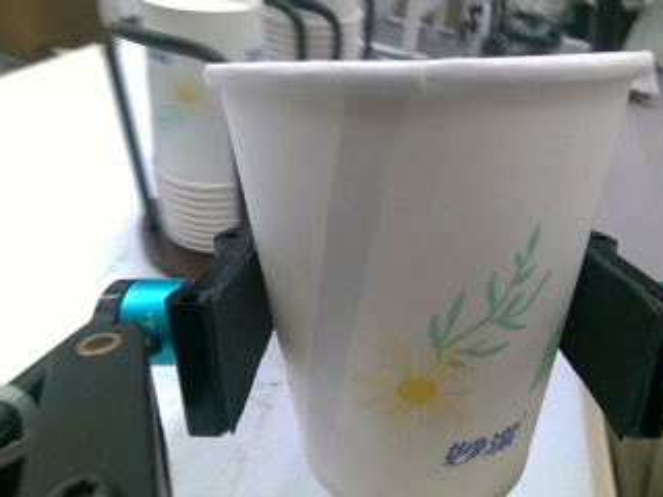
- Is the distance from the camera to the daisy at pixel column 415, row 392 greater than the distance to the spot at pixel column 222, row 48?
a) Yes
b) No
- b
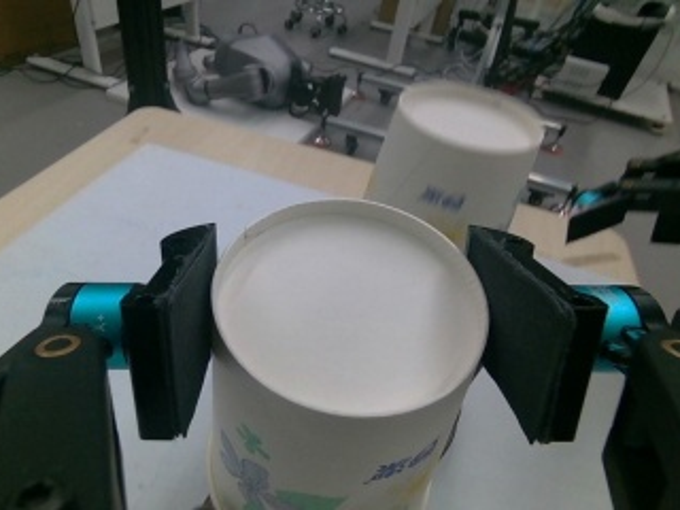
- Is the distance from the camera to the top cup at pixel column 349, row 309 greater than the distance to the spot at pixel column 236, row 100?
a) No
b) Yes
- a
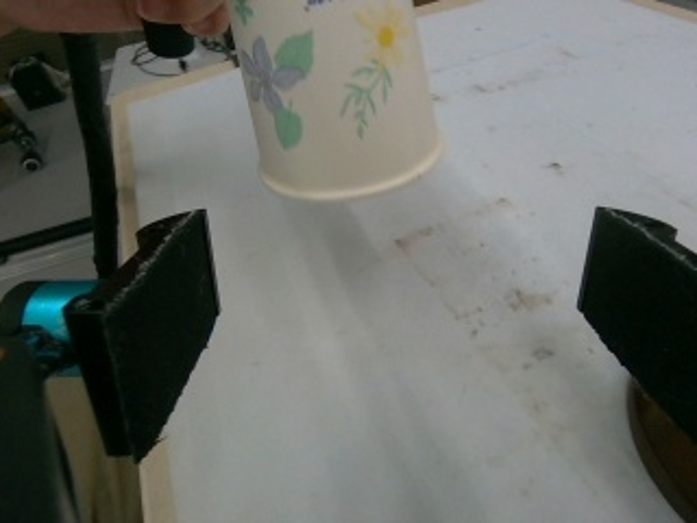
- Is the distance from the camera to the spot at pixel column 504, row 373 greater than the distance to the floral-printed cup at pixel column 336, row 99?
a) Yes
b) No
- a
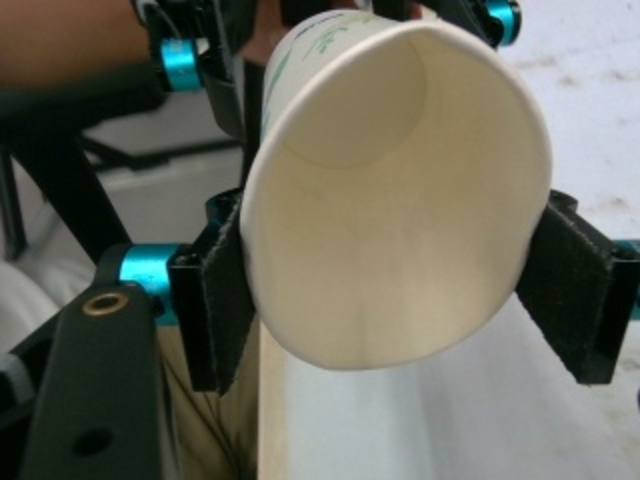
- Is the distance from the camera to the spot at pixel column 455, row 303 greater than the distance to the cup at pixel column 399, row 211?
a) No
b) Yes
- a
